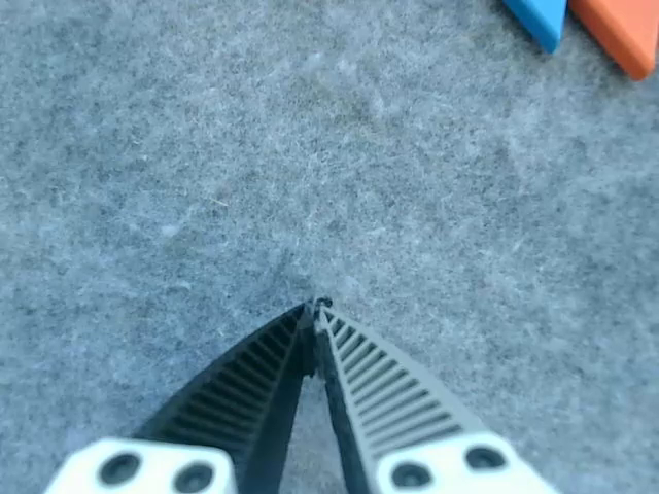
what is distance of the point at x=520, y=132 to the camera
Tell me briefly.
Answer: It's 13.2 cm away.
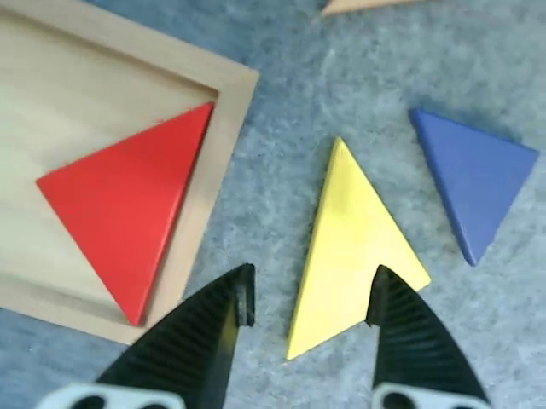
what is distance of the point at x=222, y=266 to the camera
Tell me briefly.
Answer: It's 15.8 cm away.
